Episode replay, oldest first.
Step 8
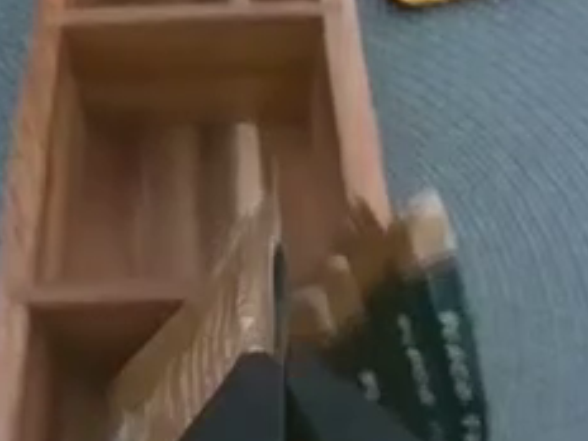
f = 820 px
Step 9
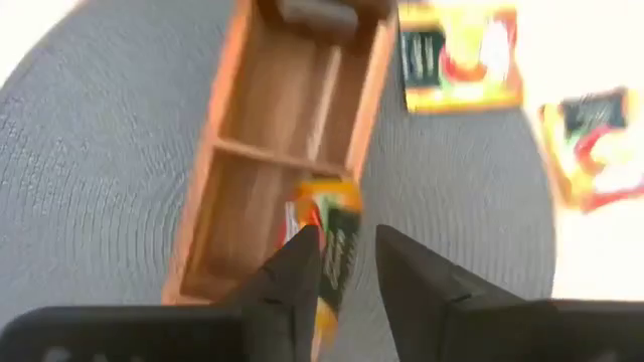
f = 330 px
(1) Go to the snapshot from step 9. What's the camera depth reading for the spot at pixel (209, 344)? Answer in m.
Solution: 0.035 m
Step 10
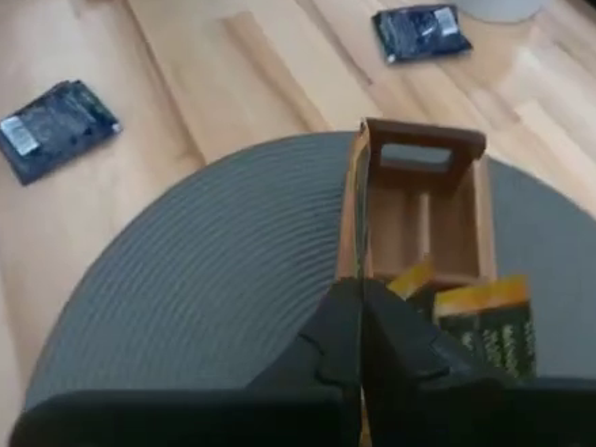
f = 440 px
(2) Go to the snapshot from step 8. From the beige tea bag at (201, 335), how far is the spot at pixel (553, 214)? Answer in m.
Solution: 0.132 m
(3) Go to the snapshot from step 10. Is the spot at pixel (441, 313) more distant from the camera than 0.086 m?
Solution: yes
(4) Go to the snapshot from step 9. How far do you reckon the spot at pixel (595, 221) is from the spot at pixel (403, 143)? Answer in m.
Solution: 0.137 m
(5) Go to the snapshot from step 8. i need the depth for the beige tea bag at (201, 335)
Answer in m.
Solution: 0.131 m
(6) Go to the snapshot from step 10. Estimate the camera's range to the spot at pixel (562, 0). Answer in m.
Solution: 0.402 m
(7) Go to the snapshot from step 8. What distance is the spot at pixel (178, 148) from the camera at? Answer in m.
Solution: 0.225 m
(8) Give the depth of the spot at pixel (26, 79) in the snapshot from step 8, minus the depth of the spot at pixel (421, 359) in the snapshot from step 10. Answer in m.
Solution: 0.119 m
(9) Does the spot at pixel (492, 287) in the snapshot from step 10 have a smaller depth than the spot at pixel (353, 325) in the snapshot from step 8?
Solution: no
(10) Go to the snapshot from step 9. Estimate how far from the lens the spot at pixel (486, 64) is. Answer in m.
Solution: 0.202 m
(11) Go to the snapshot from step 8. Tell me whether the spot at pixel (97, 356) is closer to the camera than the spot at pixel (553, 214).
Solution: yes
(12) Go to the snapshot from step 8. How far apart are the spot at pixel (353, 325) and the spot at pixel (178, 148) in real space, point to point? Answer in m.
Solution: 0.110 m
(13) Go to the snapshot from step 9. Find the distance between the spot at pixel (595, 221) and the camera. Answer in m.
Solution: 0.211 m
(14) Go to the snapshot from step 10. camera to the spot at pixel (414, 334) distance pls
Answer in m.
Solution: 0.074 m
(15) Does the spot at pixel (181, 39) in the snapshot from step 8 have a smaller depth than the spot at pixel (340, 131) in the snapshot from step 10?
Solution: yes
